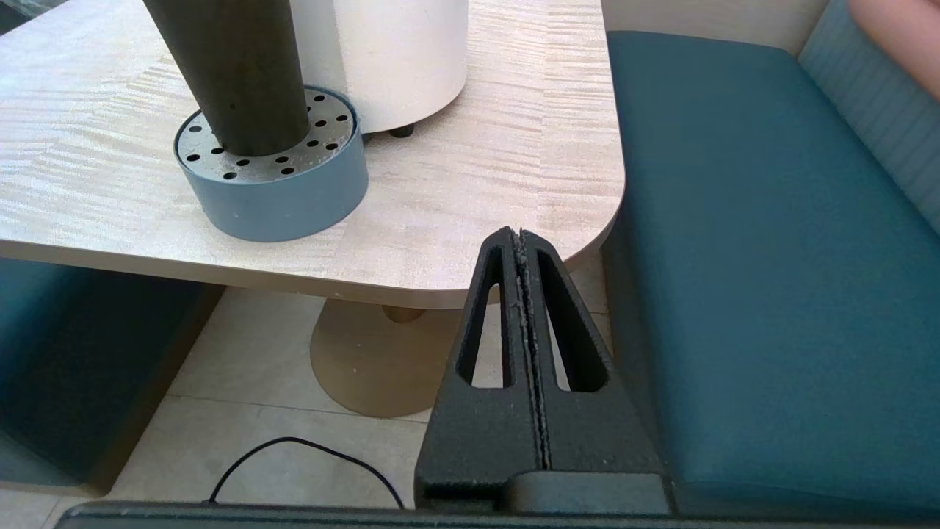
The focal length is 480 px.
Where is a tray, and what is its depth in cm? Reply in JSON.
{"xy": [282, 194], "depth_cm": 29.5}
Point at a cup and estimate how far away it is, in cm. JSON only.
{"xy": [235, 73], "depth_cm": 26.3}
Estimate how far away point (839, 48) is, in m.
1.117
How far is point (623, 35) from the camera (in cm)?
126.4
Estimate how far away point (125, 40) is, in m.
0.510
